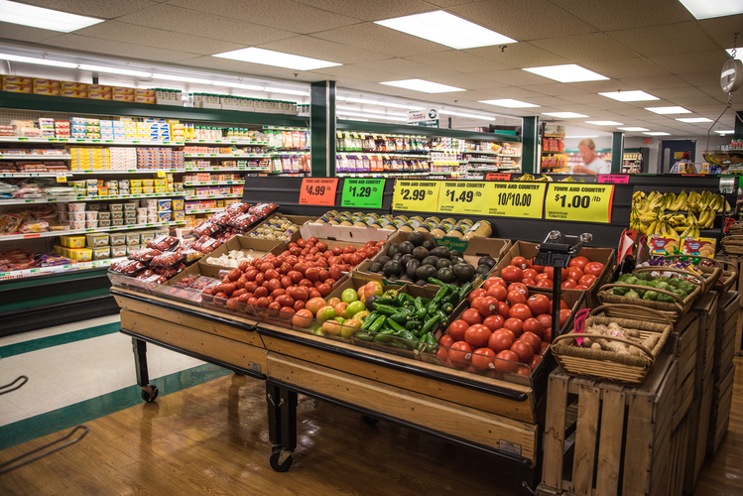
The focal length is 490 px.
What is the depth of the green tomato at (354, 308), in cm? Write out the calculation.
Edge pixels: (346, 315), (364, 304)
Physical size ≈ 11.6 cm
Apparent size = √((364 - 346)² + (315 - 304)²) = 21 px
Distance = focal length × physical size / apparent size = 490 × 11.6 / 21 = 270.7 cm
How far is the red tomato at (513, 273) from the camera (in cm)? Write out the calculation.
Edge pixels: (500, 273), (523, 273)
Physical size ≈ 11.7 cm
Apparent size = 523 - 500 = 23 px
Distance = focal length × physical size / apparent size = 490 × 11.7 / 23 = 249.3 cm
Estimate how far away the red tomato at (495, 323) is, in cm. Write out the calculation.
Edge pixels: (488, 316), (501, 328)
Physical size ≈ 7.8 cm
Apparent size = √((501 - 488)² + (328 - 316)²) = 18 px
Distance = focal length × physical size / apparent size = 490 × 7.8 / 18 = 212.3 cm
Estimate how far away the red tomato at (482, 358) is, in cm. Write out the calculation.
Edge pixels: (471, 356), (495, 356)
Physical size ≈ 9.2 cm
Apparent size = 495 - 471 = 24 px
Distance = focal length × physical size / apparent size = 490 × 9.2 / 24 = 187.8 cm
